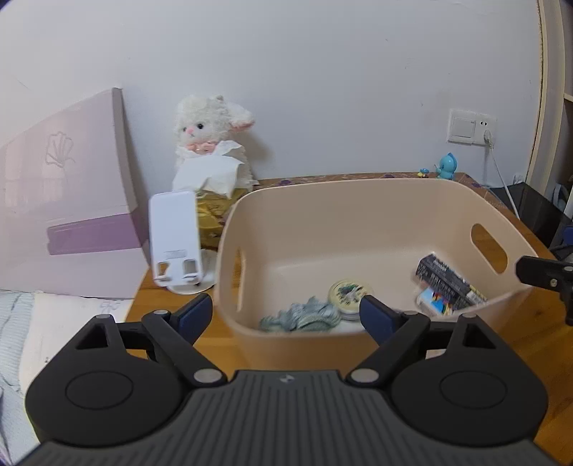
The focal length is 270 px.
Compute the depth of the white phone stand at [176, 237] in camera coordinates. In inches, please. Round it.
Around 12 inches.
In the actual world, the checked fabric scrunchie at [301, 319] is how far from the small colourful card box at [433, 299] in inches? Round it.
About 6 inches, straight-line.
Is the gap between the camera and point [105, 276] smaller than 14 inches?
nope
For this photo, is point [74, 149] or the round tin at [349, 292] closer to the camera?
The closer one is the round tin at [349, 292].
Is the beige plastic bin at [358, 201] nearer the camera than point [180, 413], or is it the reverse?
That's point [180, 413].
Work out how far the dark box at [448, 281] is from the camera's viewpoint. In inches, please. Round it.
Its depth is about 10 inches.
From the viewpoint of this shot, is the small colourful card box at [433, 299] under 4.9 inches away?
nope
I need to know if point [330, 316] is closer than 19 inches to the camera.
yep
